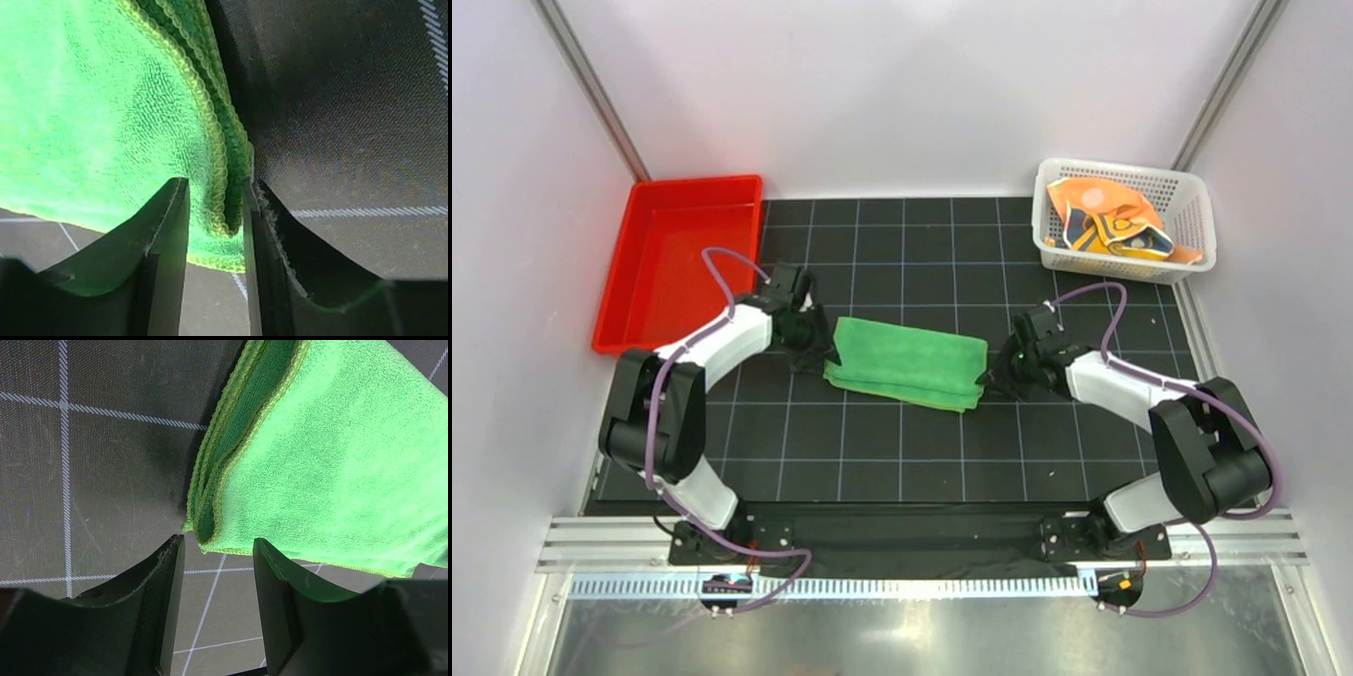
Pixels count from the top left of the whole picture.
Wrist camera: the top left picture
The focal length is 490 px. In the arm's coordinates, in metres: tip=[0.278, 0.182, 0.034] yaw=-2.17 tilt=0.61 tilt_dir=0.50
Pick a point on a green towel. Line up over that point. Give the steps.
Green towel: pixel (7, 58)
Spot straight below the gripper: (223, 183)
Error right in the picture ≈ -0.098 m
Error up in the picture ≈ 0.016 m
Picture right, in the arm's axes = (cos(yaw), sin(yaw)) = (cos(-2.17), sin(-2.17)) = (-0.564, -0.826)
Picture up, in the arm's axes = (-sin(yaw), cos(yaw)) = (0.826, -0.564)
Move = error right * picture right + error up * picture up = -0.098 * (-0.564, -0.826) + 0.016 * (0.826, -0.564) = (0.068, 0.072) m
New position = tip + move = (0.278, 0.182) + (0.068, 0.072) = (0.346, 0.254) m
Length of the move = sqrt(0.068^2 + 0.072^2) = 0.099 m
Already lined up (within 0.02 m)? 0.099 >= 0.02, so no
